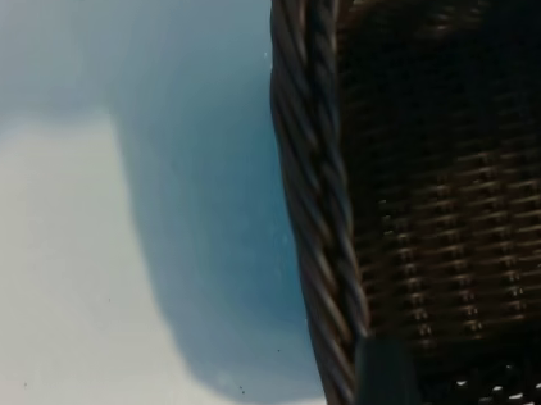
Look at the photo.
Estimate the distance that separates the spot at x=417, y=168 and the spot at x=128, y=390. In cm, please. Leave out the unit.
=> 8.5
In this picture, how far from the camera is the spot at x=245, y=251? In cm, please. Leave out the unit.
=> 16.2
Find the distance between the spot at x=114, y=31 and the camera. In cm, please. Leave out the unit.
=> 15.1
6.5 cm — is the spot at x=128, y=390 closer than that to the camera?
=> No
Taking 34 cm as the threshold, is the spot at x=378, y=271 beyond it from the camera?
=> No
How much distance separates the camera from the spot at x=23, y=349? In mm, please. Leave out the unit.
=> 147
